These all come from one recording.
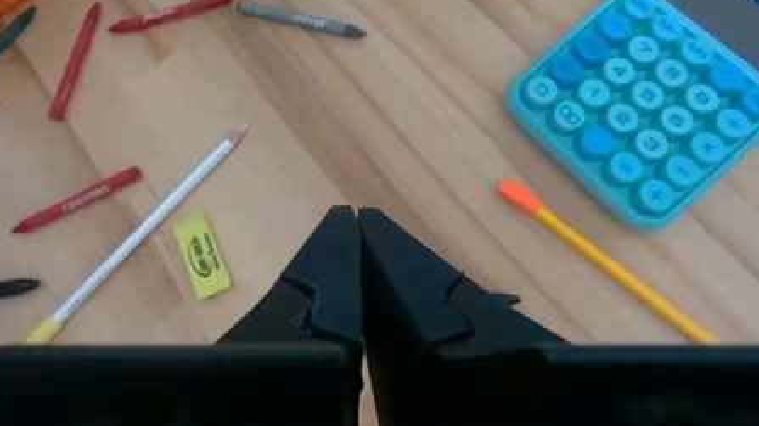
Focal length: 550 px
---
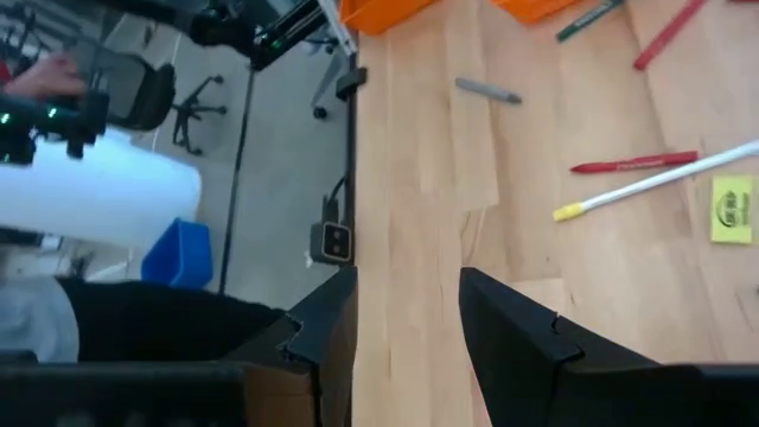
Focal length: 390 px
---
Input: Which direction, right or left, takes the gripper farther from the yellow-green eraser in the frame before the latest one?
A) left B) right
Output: B
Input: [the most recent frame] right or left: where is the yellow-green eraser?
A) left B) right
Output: B
